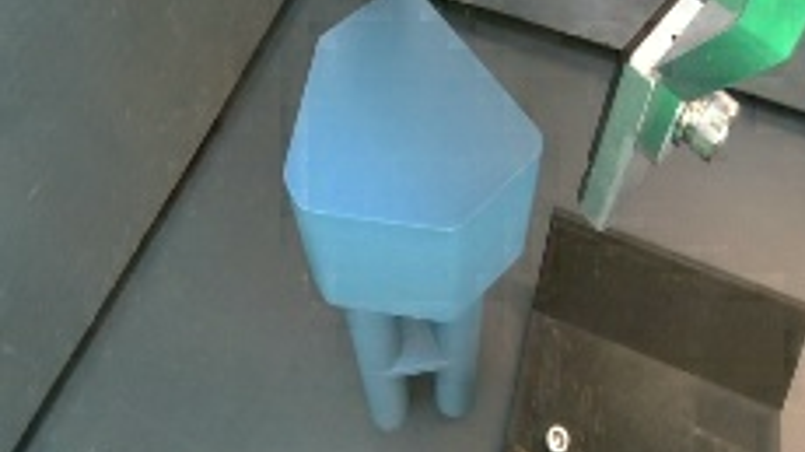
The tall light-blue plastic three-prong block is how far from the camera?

Roughly 13.9 cm.

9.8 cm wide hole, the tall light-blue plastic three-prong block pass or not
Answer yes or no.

Yes.

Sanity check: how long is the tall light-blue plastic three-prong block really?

Roughly 11.8 cm.

